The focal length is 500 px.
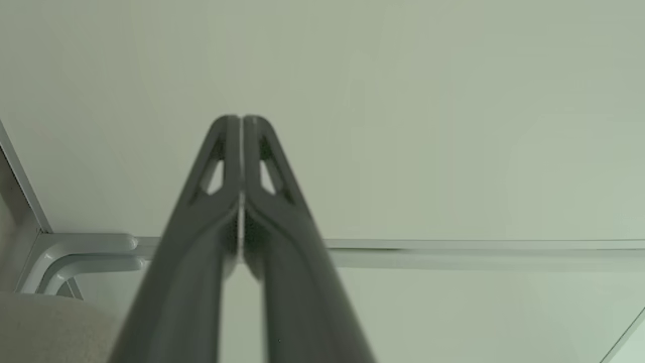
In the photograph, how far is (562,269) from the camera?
36.57 inches

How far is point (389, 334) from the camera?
1.06m

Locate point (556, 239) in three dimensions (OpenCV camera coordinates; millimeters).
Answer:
(384, 91, 912)

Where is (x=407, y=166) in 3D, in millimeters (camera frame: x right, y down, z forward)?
(126, -25, 776)

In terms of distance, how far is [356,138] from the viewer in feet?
2.40

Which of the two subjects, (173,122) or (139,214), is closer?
(173,122)

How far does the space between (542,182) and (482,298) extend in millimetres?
275

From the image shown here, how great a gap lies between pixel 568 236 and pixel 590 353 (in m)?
0.36

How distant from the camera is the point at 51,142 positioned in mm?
695

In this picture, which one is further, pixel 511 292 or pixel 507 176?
pixel 511 292

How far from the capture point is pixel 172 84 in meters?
0.64

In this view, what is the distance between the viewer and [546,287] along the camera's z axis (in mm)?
964

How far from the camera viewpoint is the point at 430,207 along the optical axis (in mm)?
842

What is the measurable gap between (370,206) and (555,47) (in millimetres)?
352

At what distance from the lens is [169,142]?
714 mm

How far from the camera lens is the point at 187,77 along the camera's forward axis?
0.63 m

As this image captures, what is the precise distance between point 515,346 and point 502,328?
82 millimetres

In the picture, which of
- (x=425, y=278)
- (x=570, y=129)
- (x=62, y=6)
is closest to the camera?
(x=62, y=6)

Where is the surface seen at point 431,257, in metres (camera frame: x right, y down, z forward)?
(0.183, 0.126, 0.914)

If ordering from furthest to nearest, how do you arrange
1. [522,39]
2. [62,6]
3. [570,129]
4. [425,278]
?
[425,278] → [570,129] → [522,39] → [62,6]

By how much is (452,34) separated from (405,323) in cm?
61.3

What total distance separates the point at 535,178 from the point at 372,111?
280mm

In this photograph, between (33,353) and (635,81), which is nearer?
(33,353)
